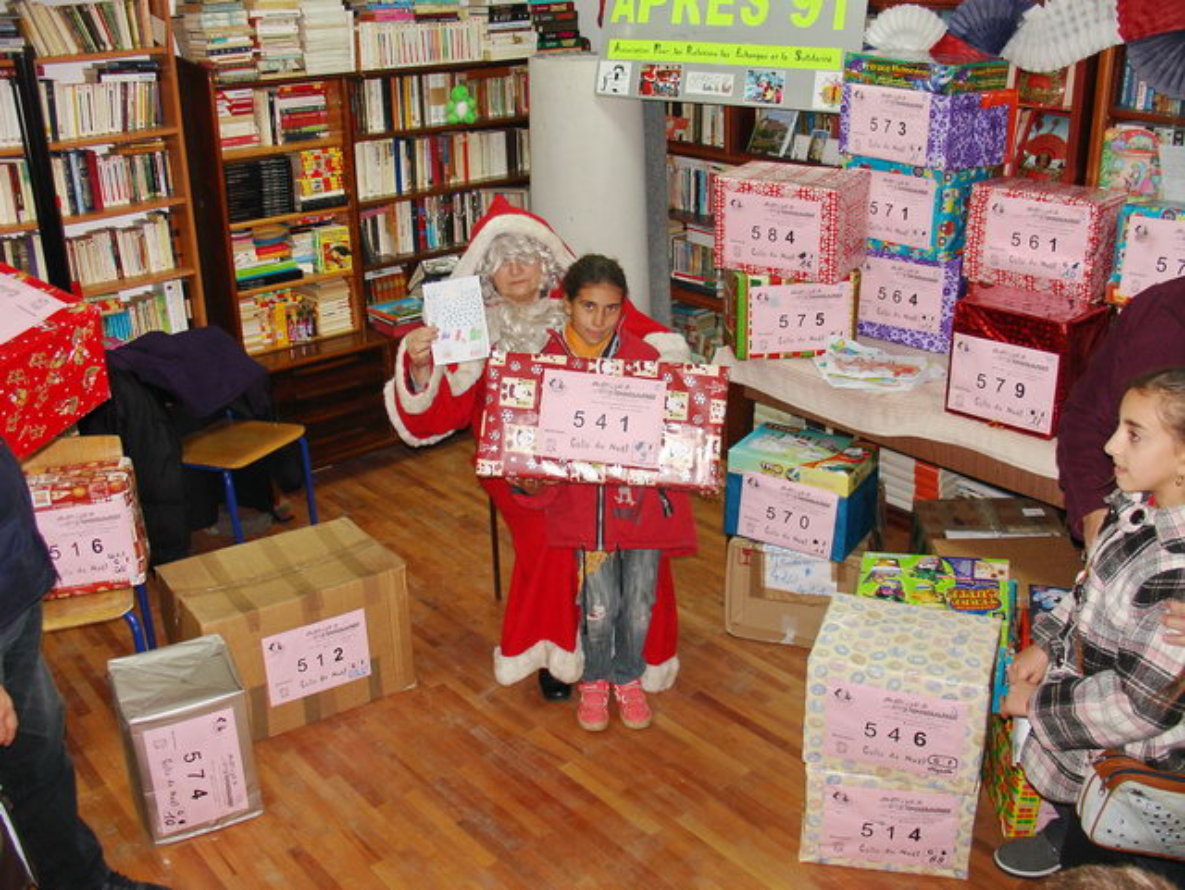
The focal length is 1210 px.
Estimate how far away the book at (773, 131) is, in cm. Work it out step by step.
Edge pixels: (778, 109), (766, 157)
Actual size ~ 18.4 cm
Apparent size = sqrt((778 - 766)**2 + (157 - 109)**2) = 49 px
Depth = focal length * actual size / apparent size = 1210 * 18.4 / 49 = 454.4 cm
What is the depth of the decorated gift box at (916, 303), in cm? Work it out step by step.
Edge pixels: (858, 292), (962, 292)
Actual size ~ 28.9 cm
Apparent size = 962 - 858 = 104 px
Depth = focal length * actual size / apparent size = 1210 * 28.9 / 104 = 336.2 cm
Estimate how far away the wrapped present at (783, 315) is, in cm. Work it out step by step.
Edge pixels: (725, 315), (856, 316)
Actual size ~ 36.9 cm
Apparent size = sqrt((856 - 725)**2 + (316 - 315)**2) = 131 px
Depth = focal length * actual size / apparent size = 1210 * 36.9 / 131 = 340.8 cm
